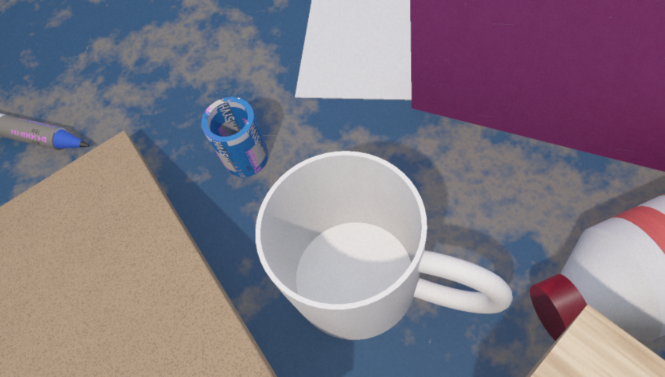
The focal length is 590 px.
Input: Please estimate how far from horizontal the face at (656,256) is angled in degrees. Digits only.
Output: 4
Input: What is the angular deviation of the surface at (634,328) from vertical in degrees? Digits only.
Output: 15
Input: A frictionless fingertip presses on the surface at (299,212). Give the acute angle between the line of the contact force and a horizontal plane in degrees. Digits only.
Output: 4
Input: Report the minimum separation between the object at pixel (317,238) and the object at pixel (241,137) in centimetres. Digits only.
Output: 5.3
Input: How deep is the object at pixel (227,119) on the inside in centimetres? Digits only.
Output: 3.9
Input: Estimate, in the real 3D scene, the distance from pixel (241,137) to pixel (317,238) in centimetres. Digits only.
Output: 7.0
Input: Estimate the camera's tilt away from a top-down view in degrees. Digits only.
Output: 29
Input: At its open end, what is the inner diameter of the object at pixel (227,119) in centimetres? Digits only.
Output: 2.3
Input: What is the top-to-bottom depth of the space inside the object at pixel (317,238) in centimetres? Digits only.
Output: 6.7
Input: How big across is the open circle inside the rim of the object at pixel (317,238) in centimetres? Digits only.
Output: 7.2
